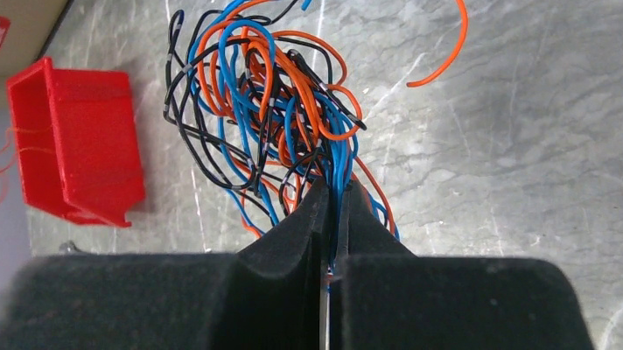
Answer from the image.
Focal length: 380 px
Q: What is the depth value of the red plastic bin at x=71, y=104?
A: Looking through the camera, the red plastic bin at x=71, y=104 is about 14.3 in away.
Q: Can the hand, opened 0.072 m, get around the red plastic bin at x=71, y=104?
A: No
